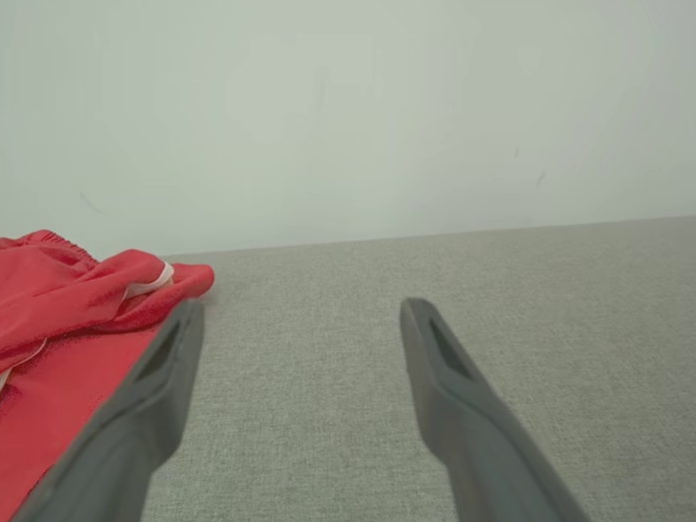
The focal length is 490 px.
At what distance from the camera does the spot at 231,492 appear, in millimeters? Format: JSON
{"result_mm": 228}

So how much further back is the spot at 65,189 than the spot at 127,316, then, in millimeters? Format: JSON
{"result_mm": 308}

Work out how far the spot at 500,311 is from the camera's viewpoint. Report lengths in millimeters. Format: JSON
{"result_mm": 350}

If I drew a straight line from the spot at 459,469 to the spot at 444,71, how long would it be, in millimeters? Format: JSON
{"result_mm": 593}

